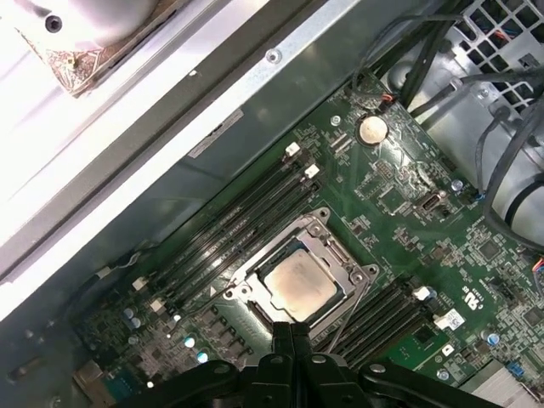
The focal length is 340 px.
How far is the surface at <282, 184> from me, looking through this camera?
a: 362 mm
b: 250 mm
c: 523 mm
d: 173 mm
b
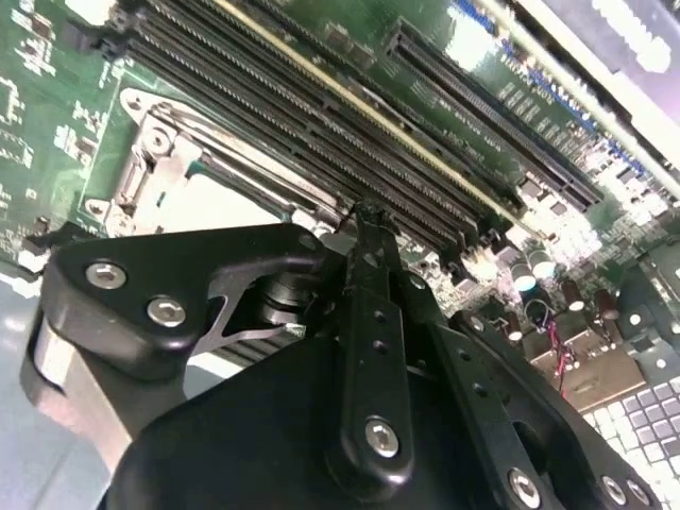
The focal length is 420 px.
How far is the surface at <299, 188> from me, looking through this camera?
a: 261 mm
b: 96 mm
c: 158 mm
d: 431 mm
c
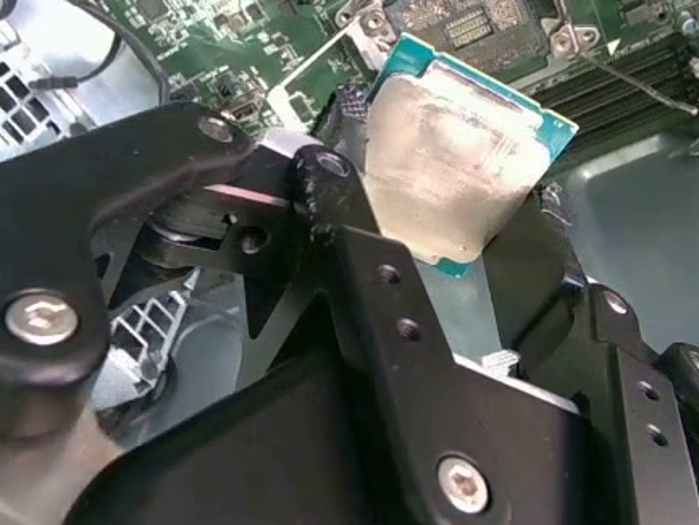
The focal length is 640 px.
How far is the surface at <410, 228> from me, looking through this camera?
a: 154 mm
b: 73 mm
a
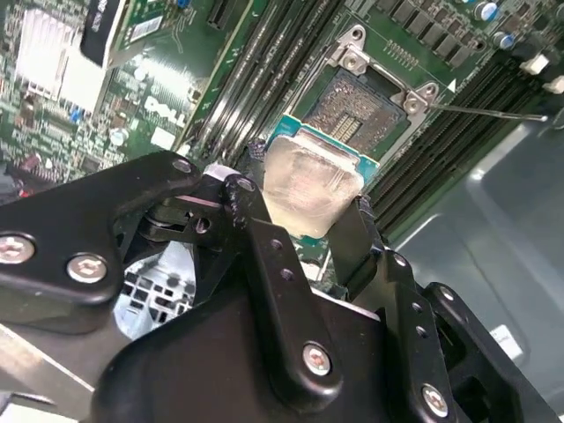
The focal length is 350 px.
How far is the surface at <233, 263> from me, looking through this camera?
a: 93 mm
b: 133 mm
c: 276 mm
d: 192 mm
a
